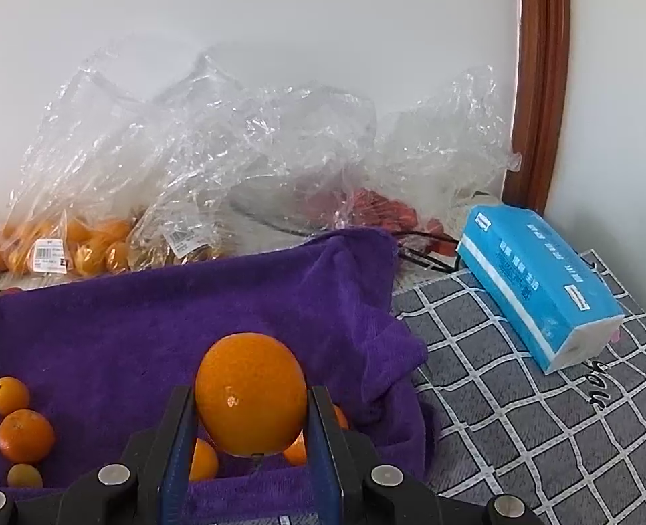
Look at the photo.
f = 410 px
Operator: How far from the camera would you say the surface at (289, 356) is?
Robot: roughly 11.2 centimeters
Operator: Tell me the distance from the camera to the surface at (533, 37).
Robot: roughly 45.3 centimeters
Operator: I want to know how far the surface at (315, 52) is from the camera.
Robot: roughly 43.8 centimeters
Operator: Say how far the surface at (598, 347) is from the surface at (211, 514).
Robot: roughly 32.5 centimeters
Operator: Distance of the surface at (148, 103) from the lens?
Robot: roughly 36.9 centimeters
Operator: how far apart the surface at (550, 313) and the surface at (148, 103)
Robot: roughly 40.7 centimeters
Operator: What's the distance to the surface at (598, 347) from the camera position?
Robot: roughly 29.4 centimeters
